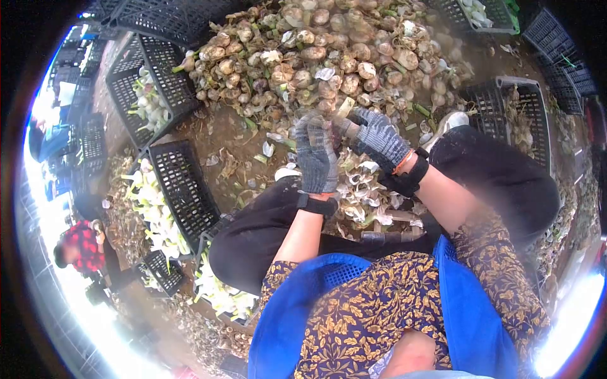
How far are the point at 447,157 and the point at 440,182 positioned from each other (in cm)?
26.6

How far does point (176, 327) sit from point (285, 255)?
199.4cm

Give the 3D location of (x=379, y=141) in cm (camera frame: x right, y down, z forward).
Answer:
(8.6, -7.5, 25.5)

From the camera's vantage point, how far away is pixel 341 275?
12.68 inches

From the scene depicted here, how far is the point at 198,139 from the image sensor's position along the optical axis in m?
0.687

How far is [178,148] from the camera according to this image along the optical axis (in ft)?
2.362

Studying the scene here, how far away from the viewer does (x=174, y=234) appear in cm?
53.5

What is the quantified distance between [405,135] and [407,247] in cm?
35.0

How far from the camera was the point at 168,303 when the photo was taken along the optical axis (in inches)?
46.61

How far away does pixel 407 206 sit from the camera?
0.633 metres

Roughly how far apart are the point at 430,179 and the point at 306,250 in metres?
0.220

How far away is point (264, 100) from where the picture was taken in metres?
0.534

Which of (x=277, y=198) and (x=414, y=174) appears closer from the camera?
(x=414, y=174)

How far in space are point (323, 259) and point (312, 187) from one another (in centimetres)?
11.8

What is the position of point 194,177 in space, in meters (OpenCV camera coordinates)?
(-0.522, -0.078, 0.710)

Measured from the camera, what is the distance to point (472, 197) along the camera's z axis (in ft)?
0.780

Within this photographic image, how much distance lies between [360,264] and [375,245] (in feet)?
0.491

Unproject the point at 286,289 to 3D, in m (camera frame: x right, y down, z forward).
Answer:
(-0.043, 0.133, 0.249)

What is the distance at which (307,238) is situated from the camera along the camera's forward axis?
0.299m
